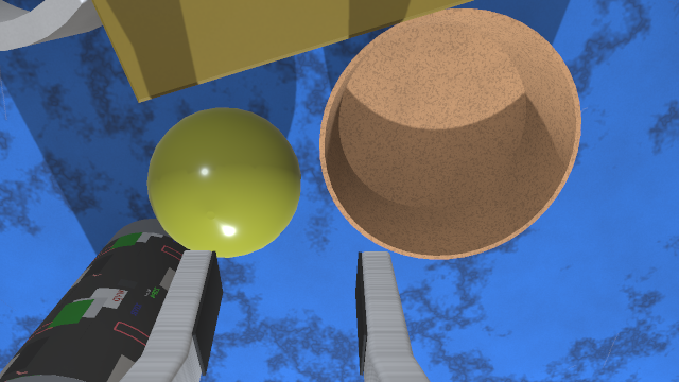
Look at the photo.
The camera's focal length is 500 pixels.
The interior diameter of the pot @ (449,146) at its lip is 9.7 centimetres.
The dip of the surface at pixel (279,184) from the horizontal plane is 53 degrees.
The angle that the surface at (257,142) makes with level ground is 63 degrees.
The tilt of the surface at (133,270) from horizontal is 90 degrees.
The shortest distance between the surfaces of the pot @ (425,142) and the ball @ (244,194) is 1.2 centimetres.
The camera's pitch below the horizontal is 67 degrees.
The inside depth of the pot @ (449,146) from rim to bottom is 3.5 centimetres.
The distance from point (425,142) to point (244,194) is 9.1 centimetres.
